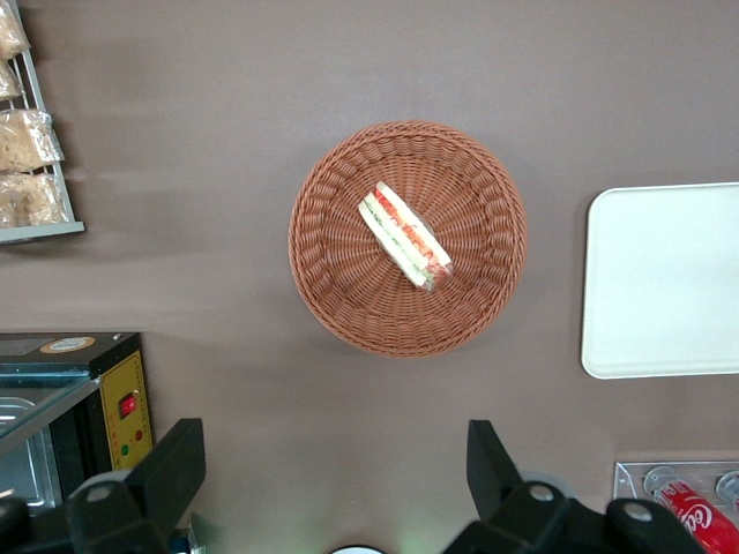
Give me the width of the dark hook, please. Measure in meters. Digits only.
can't see any dark hook
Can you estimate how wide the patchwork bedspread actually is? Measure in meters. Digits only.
can't see any patchwork bedspread
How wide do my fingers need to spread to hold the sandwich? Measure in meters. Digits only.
0.054
